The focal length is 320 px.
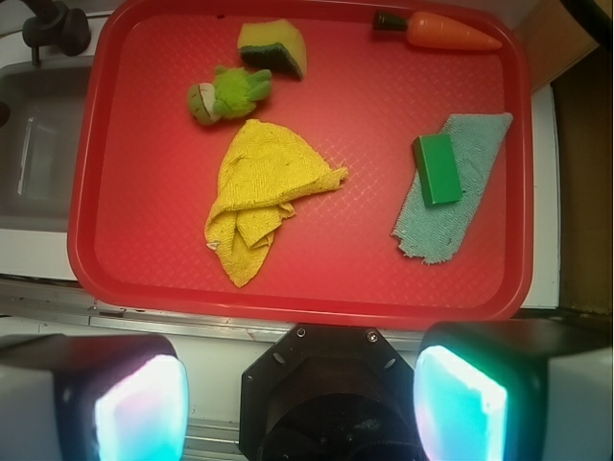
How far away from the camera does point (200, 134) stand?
11.26 inches

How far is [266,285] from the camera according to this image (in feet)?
0.897

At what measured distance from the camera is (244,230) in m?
0.251

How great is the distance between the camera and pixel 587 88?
244 mm

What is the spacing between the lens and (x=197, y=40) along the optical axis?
0.961 ft

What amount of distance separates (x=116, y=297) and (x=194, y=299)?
69mm

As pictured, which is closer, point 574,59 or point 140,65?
point 574,59

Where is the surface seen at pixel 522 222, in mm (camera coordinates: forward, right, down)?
(261, 198, -11)

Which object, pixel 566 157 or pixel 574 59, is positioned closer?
pixel 574 59

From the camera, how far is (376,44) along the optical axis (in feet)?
0.943

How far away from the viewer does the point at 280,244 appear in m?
0.276

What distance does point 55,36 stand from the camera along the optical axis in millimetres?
279

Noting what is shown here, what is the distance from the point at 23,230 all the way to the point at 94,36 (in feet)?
0.672

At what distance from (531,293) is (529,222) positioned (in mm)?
65

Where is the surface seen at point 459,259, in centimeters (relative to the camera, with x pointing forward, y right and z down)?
(27.2, 14.6, 2.1)

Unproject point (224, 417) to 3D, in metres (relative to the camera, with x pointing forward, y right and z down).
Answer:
(0.269, -0.059, 0.159)

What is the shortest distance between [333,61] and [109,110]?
0.706 feet

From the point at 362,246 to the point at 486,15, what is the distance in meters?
0.252

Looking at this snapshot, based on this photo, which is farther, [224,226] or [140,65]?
[140,65]

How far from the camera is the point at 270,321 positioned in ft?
0.887

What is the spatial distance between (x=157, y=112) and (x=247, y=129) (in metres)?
0.094
